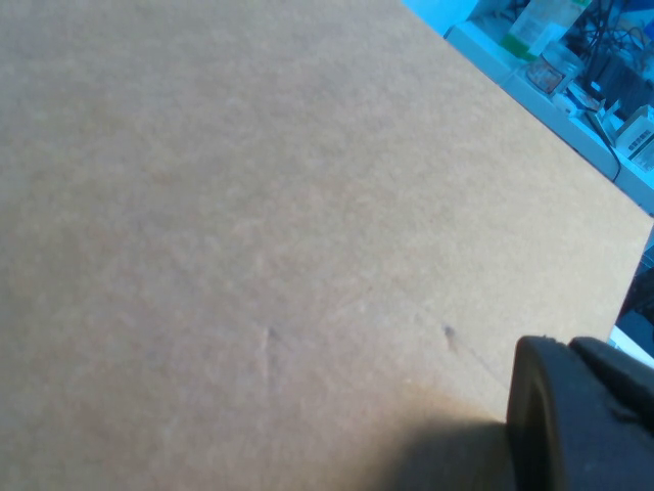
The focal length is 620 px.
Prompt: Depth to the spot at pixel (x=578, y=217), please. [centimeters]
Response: 41cm

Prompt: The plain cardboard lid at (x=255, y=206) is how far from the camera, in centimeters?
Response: 29cm

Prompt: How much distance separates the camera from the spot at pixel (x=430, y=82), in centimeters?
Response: 44cm

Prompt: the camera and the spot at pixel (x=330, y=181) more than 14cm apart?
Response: Yes

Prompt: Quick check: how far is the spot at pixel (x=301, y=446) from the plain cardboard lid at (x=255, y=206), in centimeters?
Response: 11cm

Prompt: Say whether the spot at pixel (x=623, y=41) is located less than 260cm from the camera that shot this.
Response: Yes

